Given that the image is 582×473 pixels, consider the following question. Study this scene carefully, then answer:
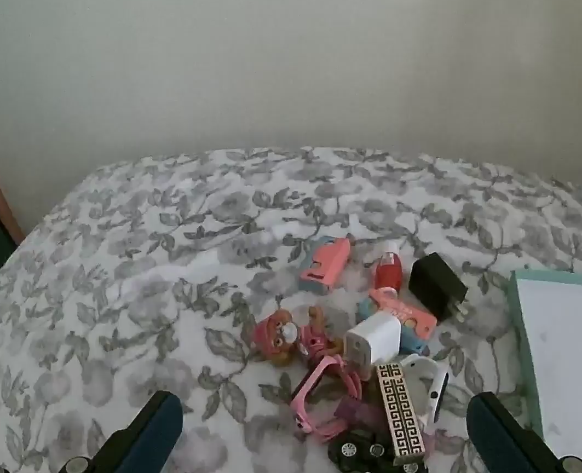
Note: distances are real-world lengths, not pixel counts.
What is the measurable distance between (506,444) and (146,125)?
2.720ft

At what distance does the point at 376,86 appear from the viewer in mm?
535

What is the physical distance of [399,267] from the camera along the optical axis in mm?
323

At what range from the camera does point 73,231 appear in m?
0.542

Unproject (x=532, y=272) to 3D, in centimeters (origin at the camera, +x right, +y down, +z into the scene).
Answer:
(24.3, 2.7, 27.5)

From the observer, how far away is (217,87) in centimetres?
62.0

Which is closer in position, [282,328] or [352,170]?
[282,328]

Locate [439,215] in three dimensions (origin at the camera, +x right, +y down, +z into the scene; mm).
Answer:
(183, -31, 391)

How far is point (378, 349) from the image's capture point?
0.234 m

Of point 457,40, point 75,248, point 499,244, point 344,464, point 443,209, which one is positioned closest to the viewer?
point 344,464

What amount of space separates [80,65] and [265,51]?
0.506m

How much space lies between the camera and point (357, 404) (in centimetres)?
21.6

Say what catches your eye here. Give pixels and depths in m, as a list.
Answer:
- patterned bar [399, 412]: 0.190 m
- black charger [435, 283]: 0.276 m
- floral bedspread [105, 305]: 0.371 m
- white charger [374, 341]: 0.231 m
- black toy car [368, 456]: 0.179 m

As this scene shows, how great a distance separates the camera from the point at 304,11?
49.0 cm

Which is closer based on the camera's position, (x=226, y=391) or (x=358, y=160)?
(x=226, y=391)

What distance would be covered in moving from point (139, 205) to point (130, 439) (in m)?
0.542

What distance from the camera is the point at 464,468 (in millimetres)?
178

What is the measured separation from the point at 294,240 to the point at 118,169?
1.816 feet
